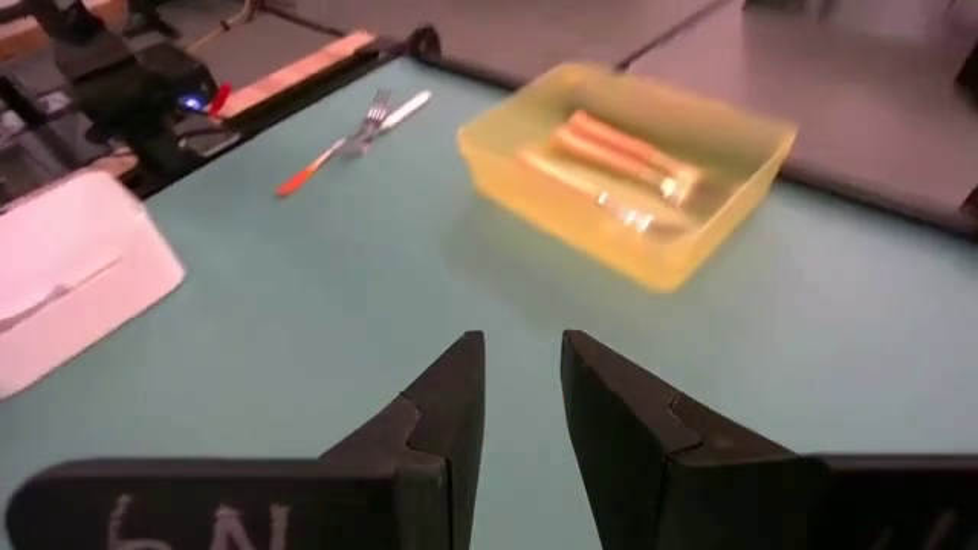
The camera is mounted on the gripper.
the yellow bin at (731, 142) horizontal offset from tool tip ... 8.6 in right
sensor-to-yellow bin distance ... 18.4 in
